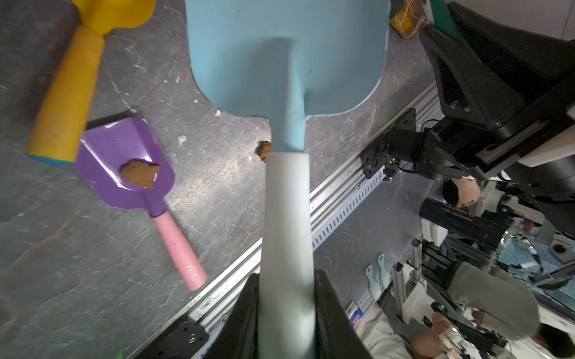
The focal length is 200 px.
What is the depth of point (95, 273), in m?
0.22
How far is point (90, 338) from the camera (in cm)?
23.9
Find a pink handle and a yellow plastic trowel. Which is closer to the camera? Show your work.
Pink handle: at (184, 258), depth ≈ 23.6 cm
Yellow plastic trowel: at (64, 110), depth ≈ 14.8 cm
Comparison: 14.8 < 23.6
Closer: yellow plastic trowel
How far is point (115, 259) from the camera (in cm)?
23.0
